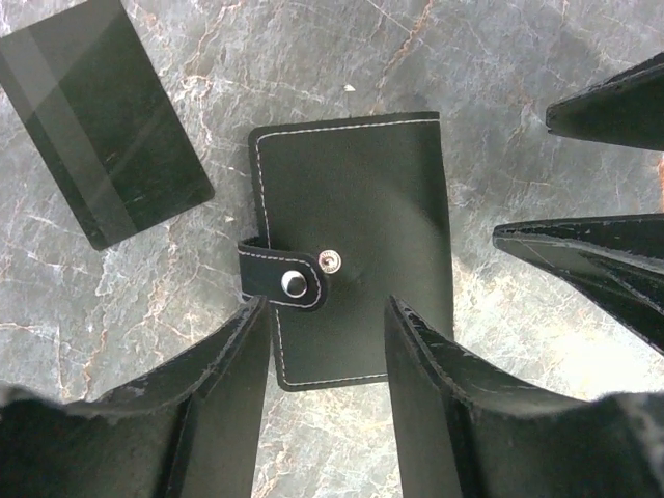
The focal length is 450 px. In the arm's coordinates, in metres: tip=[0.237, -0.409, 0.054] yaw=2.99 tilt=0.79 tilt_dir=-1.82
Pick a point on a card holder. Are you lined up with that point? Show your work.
Card holder: pixel (351, 248)
Where the gripper would land, going straight down: (323, 299)
Gap right in the image ≈ 0.012 m
Gap up in the image ≈ 0.017 m
Image right, in the arm's axes = (cos(yaw), sin(yaw)) = (cos(2.99), sin(2.99)) = (-0.989, 0.151)
Image up, in the arm's axes = (-sin(yaw), cos(yaw)) = (-0.151, -0.989)
Move = gap right * image right + gap up * image up = 0.012 * (-0.989, 0.151) + 0.017 * (-0.151, -0.989) = (-0.014, -0.015) m
New position = tip + move = (0.237, -0.409) + (-0.014, -0.015) = (0.223, -0.424) m
Distance to move = sqrt((-0.014)^2 + (-0.015)^2) = 0.021 m
Lined up (within 0.02 m)? 0.021 >= 0.02, so no
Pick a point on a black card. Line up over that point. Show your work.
Black card: pixel (73, 67)
Where the gripper would land, going straight down: (323, 299)
Gap right in the image ≈ -0.093 m
Gap up in the image ≈ 0.086 m
Image right, in the arm's axes = (cos(yaw), sin(yaw)) = (cos(2.99), sin(2.99)) = (-0.989, 0.151)
Image up, in the arm's axes = (-sin(yaw), cos(yaw)) = (-0.151, -0.989)
Move = gap right * image right + gap up * image up = -0.093 * (-0.989, 0.151) + 0.086 * (-0.151, -0.989) = (0.079, -0.099) m
New position = tip + move = (0.237, -0.409) + (0.079, -0.099) = (0.316, -0.508) m
Distance to move = sqrt(0.079^2 + (-0.099)^2) = 0.127 m
Lined up before moving (within 0.02 m)? 0.127 >= 0.02, so no
